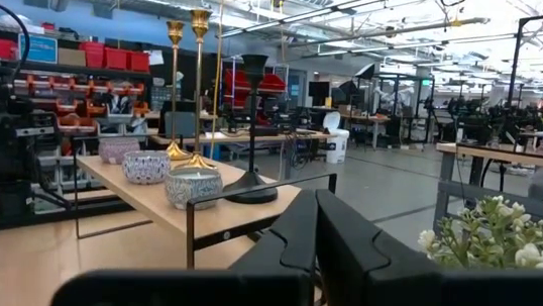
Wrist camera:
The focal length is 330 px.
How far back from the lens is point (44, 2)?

~386.4 centimetres

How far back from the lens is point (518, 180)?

~289.7 centimetres

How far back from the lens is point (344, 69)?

~545.9 centimetres

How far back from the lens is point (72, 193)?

~76.2 centimetres

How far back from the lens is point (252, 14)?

~478.2 centimetres

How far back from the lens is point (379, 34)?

~493.8 centimetres

